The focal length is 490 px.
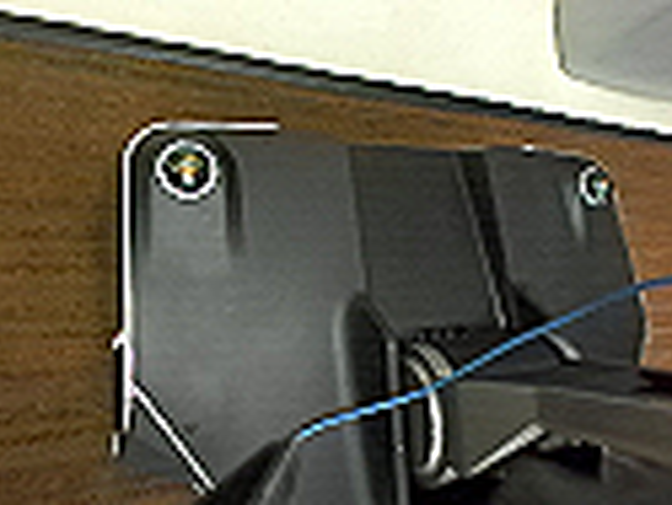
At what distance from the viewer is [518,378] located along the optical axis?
14.59 inches

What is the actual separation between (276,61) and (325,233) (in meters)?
0.428

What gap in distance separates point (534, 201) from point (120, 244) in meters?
0.489

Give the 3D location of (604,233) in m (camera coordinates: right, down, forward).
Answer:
(0.376, -0.026, 0.658)

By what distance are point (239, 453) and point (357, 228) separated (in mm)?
245

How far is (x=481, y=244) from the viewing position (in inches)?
24.09

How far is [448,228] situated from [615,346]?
27.3 cm

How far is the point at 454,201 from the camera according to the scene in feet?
2.058

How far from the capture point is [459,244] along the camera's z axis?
605 millimetres

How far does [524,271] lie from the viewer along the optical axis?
587 mm

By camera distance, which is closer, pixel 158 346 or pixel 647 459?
pixel 647 459

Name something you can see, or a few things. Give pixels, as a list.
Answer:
- blue cable [551, 325]

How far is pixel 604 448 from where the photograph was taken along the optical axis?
0.303 metres

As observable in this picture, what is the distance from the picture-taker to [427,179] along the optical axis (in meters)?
0.624

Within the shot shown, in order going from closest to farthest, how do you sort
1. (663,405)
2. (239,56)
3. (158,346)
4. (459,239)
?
1. (663,405)
2. (158,346)
3. (459,239)
4. (239,56)

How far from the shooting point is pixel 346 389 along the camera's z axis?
46.6cm

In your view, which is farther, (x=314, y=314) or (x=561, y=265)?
(x=561, y=265)

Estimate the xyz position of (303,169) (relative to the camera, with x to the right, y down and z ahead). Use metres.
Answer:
(-0.033, -0.088, 0.520)
